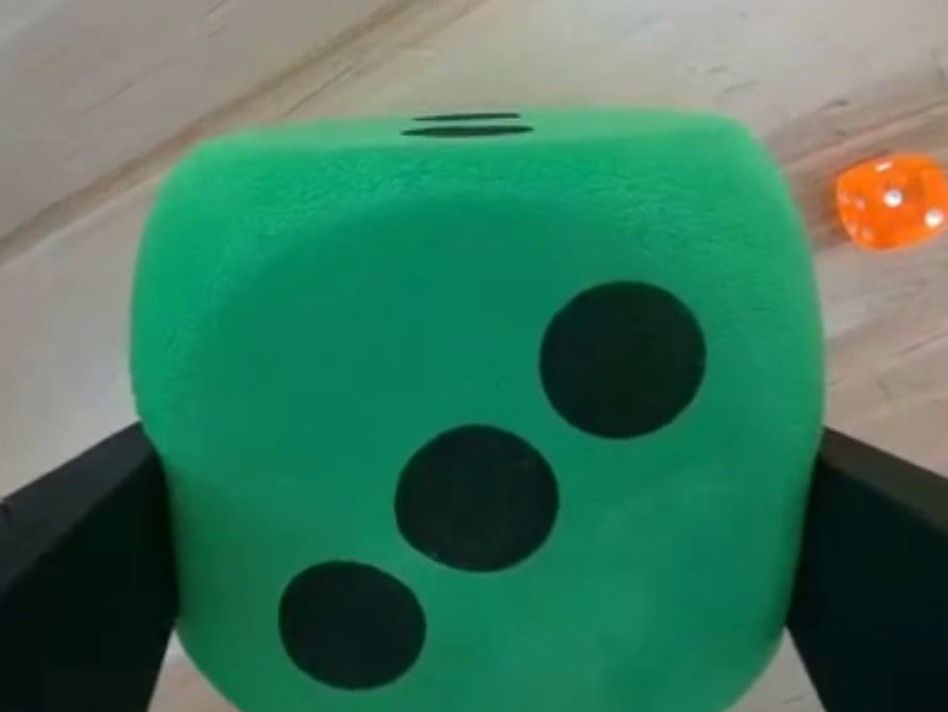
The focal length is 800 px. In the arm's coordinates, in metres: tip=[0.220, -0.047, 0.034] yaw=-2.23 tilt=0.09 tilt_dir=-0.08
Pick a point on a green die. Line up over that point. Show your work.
Green die: at (476, 422)
Going straight down, the gripper lands at: (477, 432)
Error right in the picture ≈ -0.001 m
Error up in the picture ≈ 0.013 m
Picture right, in the arm's axes = (cos(yaw), sin(yaw)) = (cos(-2.23), sin(-2.23)) = (-0.612, -0.790)
Picture up, in the arm's axes = (-sin(yaw), cos(yaw)) = (0.790, -0.612)
Move = error right × picture right + error up × picture up = -0.001 × (-0.612, -0.790) + 0.013 × (0.790, -0.612) = (0.011, -0.007) m
Goal = tip + move = (0.220, -0.047) + (0.011, -0.007) = (0.231, -0.054) m
Length of the move = √(0.011² + (-0.007)²) = 0.013 m
Already lined up (within 0.02 m)? 0.013 < 0.02, so yes
